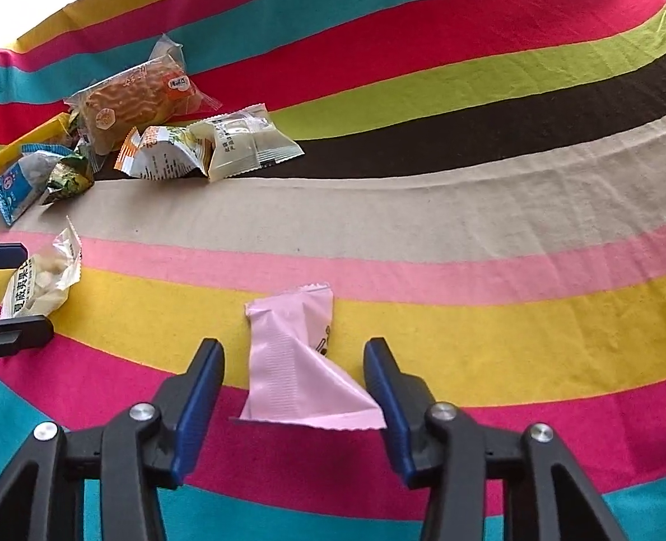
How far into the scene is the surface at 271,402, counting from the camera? Around 9.0 cm.
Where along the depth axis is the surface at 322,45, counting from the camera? Around 23.4 cm.
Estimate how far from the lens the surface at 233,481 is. Around 10.2 cm.
